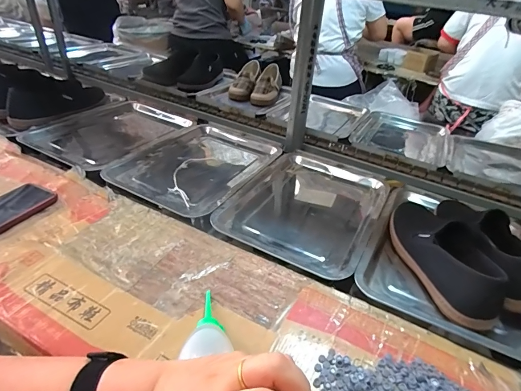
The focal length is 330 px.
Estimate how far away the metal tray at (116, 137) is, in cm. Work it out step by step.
Edges: (16, 139), (194, 121)
Actual span across the line of sight ~ 47.2 cm
Span in pixels = sqrt((194 - 16)**2 + (139 - 121)**2) = 179 px
Depth = focal length * actual span / span in pixels = 330 * 47.2 / 179 = 87.0 cm
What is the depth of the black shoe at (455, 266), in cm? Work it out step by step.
Edges: (399, 204), (497, 321)
Actual span across the line of sight ~ 24.6 cm
Span in pixels = sqrt((497 - 399)**2 + (321 - 204)**2) = 153 px
Depth = focal length * actual span / span in pixels = 330 * 24.6 / 153 = 53.1 cm
